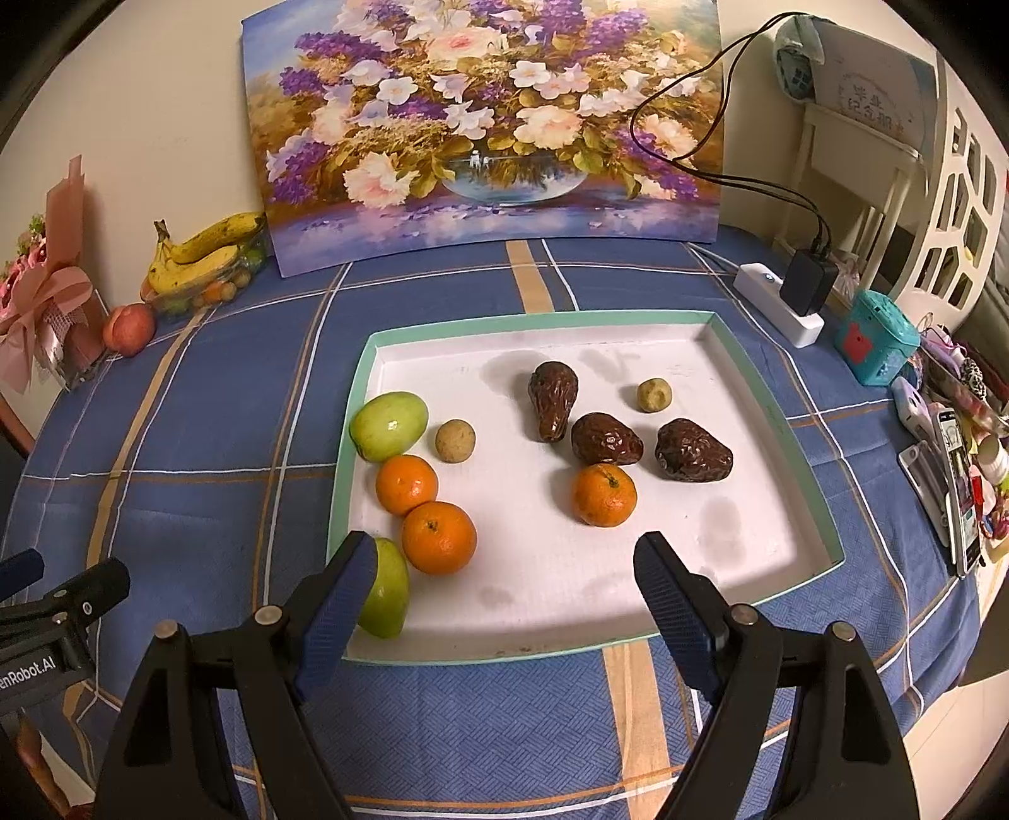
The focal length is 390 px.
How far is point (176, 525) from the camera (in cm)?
21.4
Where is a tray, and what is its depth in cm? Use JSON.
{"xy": [548, 582], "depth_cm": 19.6}
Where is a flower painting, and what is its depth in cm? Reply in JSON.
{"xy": [404, 123], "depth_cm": 31.7}
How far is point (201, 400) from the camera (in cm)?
29.0
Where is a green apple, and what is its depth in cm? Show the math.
Position in the image: (390, 422)
Endpoints: (354, 442), (426, 407)
Apparent span = sqrt((426 - 354)^2 + (442 - 407)^2) = 80 px
True span: about 5.0 cm
Depth = focal length * true span / apparent span = 390 * 5.0 / 80 = 24.4 cm
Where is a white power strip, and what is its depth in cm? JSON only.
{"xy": [758, 283], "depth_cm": 33.7}
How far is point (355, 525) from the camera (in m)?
0.21
